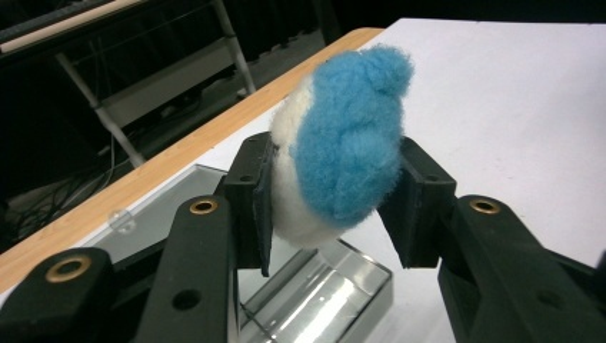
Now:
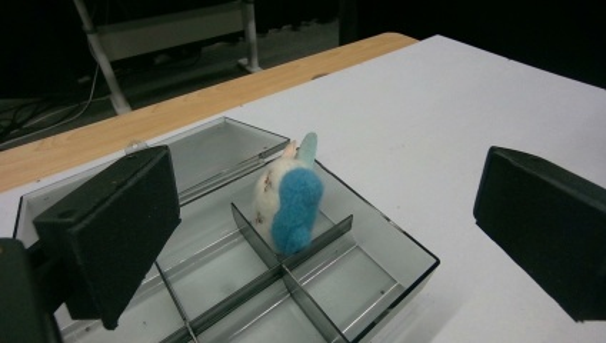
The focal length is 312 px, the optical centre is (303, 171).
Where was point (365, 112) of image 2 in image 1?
hidden
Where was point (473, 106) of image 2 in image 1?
[444, 83]
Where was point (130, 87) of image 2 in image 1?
[146, 145]
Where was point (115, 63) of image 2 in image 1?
[126, 128]
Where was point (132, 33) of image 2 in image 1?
[134, 96]
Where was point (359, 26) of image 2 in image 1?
[340, 27]
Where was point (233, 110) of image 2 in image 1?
[206, 154]
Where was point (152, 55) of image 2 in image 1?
[158, 110]
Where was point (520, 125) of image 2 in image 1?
[497, 89]
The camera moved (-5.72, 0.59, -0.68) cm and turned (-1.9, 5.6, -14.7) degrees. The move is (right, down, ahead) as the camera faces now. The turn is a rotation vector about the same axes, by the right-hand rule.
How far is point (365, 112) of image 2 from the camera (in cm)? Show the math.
Same point in image 1: hidden, so can't triangulate
Estimated depth ≈ 35.7 cm
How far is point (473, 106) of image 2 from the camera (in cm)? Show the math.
Same point in image 1: (444, 83)
Lens distortion: small
Without the rotation = (444, 83) rotated by (1.9, -5.6, 14.7) degrees = (428, 109)
Parallax in x = 428 - 473 = -45 px
Pixels from centre = 428 - 303 = 125 px
Depth = (focal length · move right - pixels from centre · move ahead) / parallax = (312 · (-5.72) - 125 · (-0.68)) / (-45) = (-1784.64 - (-85)) / (-45) = -1699.64 / (-45) = 37.8 cm
